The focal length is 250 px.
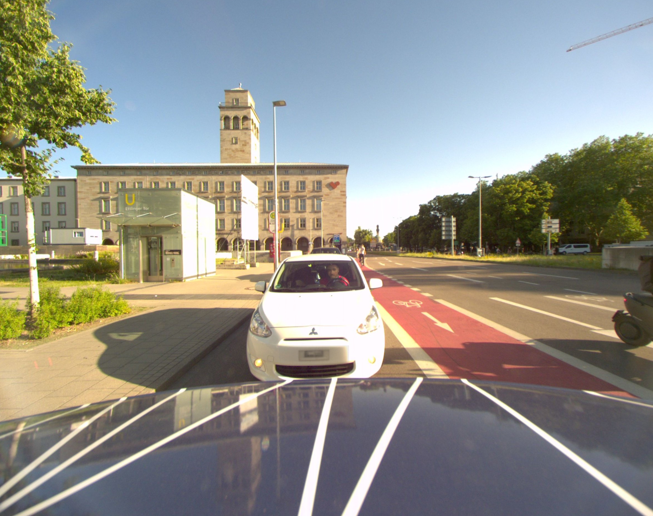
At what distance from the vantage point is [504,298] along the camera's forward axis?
25.0 ft

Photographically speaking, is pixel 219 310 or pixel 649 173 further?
pixel 649 173

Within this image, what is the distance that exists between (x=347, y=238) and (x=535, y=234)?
32.9 metres

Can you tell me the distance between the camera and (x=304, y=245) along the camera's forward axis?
5995cm

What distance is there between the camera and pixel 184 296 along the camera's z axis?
8.84 metres

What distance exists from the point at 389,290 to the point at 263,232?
49.8m

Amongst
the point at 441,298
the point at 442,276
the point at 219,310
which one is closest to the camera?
the point at 219,310

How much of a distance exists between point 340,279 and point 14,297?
1102cm

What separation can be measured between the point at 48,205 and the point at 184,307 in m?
81.7

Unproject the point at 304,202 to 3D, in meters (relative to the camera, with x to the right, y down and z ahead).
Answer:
(-5.16, -13.79, 61.82)

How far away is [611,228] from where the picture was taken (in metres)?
26.0

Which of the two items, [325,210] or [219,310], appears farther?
[325,210]

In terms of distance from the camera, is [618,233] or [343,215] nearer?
[618,233]

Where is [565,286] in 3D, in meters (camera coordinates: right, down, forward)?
(9.00, 1.05, 9.18)

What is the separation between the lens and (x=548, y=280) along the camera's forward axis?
10.5 m

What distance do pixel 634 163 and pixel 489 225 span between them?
32192 millimetres

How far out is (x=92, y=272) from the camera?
1414cm

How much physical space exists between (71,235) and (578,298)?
65.1 metres

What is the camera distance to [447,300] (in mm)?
7688

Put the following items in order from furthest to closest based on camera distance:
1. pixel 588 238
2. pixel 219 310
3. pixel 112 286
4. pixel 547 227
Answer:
pixel 588 238 > pixel 547 227 > pixel 112 286 > pixel 219 310

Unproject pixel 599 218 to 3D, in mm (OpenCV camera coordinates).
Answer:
(55263, -8059, 48877)

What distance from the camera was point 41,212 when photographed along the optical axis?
6041cm

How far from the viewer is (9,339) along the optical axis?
4280 mm
